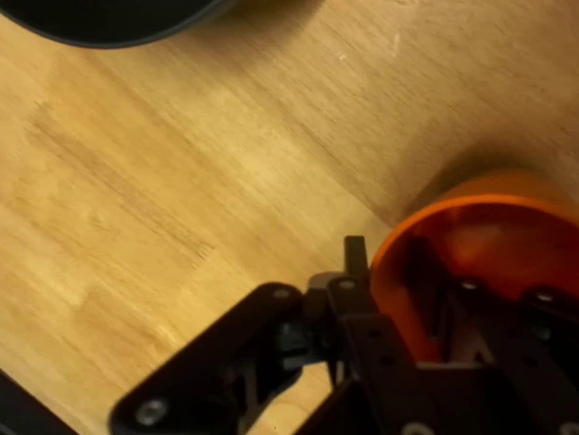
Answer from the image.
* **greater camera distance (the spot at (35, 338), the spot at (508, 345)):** the spot at (35, 338)
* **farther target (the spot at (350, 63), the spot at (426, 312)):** the spot at (350, 63)
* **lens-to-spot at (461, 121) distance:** 20.3 cm
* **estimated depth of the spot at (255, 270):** 26.5 cm
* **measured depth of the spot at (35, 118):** 27.8 cm
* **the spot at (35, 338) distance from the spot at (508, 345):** 35.0 cm
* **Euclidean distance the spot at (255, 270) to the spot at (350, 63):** 12.8 cm
